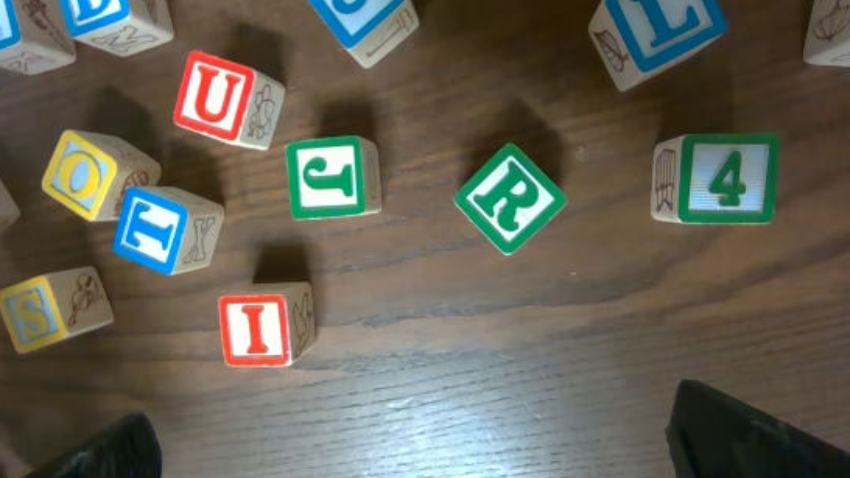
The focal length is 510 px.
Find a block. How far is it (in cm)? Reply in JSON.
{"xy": [659, 21], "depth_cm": 16.7}
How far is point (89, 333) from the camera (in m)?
0.256
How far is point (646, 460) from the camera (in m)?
0.212
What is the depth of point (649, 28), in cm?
16.7
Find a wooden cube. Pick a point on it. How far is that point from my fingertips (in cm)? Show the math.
Where the fingertips would meet: pixel (395, 440), depth ≈ 9.5 cm
Wooden cube: pixel (268, 316), depth ≈ 20.4 cm
Forward = object depth − fingertip depth = 20.4 − 9.5 = 10.9 cm
Right of the fingertips ≈ -5.1 cm
Down from the fingertips ≈ -1.0 cm
Straight-line distance = √(forward² + right² + down²) = √(10.9² + (-5.1)² + (-1.0)²) = 12.1 cm
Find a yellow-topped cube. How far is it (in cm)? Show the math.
Pixel: (98, 165)
Edges: (75, 212), (121, 140)
Size in the image = √((121 − 75)² + (212 − 140)²) = 85 px
Actual size ≈ 3.8 cm
Distance from the camera = focal length × actual size / size in the image = 510 × 3.8 / 85 = 22.8 cm
